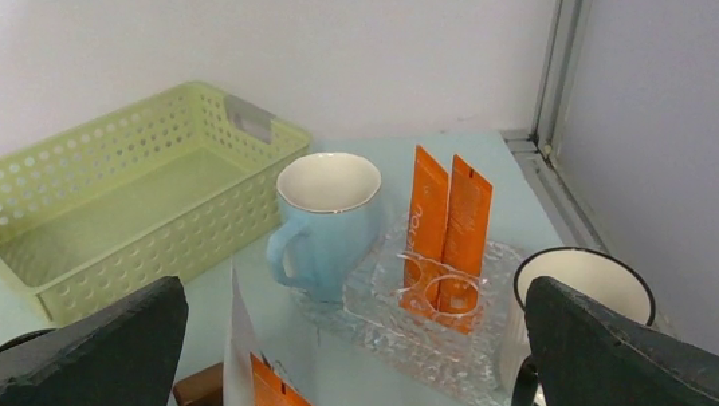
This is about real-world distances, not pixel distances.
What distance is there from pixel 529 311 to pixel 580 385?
0.036 m

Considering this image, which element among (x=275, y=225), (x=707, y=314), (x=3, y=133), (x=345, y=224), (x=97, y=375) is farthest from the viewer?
(x=3, y=133)

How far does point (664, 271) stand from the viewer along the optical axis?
535mm

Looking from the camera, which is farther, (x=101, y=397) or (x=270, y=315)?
(x=270, y=315)

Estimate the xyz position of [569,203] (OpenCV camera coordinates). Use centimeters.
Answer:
(23.8, 0.0, 65.7)

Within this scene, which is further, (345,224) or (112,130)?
(112,130)

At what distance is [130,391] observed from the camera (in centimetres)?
11.2

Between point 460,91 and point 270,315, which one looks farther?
point 460,91

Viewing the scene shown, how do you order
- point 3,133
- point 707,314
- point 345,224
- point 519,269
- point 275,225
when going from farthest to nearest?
point 3,133
point 275,225
point 707,314
point 345,224
point 519,269

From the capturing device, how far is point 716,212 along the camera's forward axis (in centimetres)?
46.3

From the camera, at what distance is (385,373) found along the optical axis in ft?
1.457

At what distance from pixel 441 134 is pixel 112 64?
403 millimetres

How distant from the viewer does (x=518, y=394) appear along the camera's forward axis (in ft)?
1.120

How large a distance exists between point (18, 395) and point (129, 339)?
0.036 metres

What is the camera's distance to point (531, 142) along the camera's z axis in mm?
753

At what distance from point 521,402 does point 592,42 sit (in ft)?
1.501

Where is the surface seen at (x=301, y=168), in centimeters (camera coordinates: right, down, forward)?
(-4.8, -2.8, 47.6)

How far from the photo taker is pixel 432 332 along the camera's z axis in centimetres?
46.2

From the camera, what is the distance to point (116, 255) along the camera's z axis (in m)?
0.444

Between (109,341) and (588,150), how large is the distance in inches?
25.79

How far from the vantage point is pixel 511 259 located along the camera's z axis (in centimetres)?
54.5

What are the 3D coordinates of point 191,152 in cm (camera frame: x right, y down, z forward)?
(-20.5, -6.2, 70.2)

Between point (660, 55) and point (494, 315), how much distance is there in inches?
11.24
